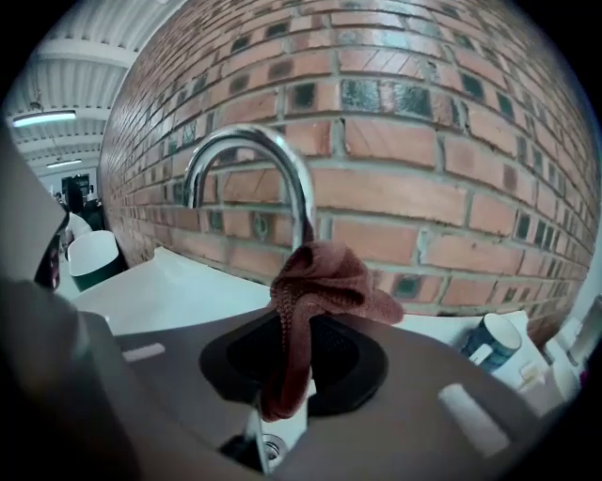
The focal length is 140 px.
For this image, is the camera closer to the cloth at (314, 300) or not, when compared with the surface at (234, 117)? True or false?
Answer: true
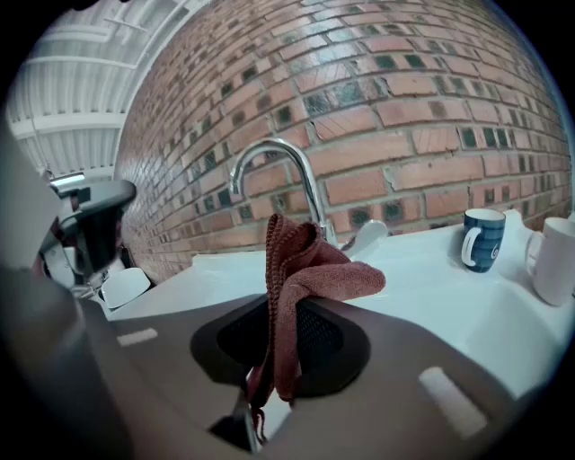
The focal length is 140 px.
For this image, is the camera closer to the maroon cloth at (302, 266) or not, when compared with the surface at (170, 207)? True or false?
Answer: true
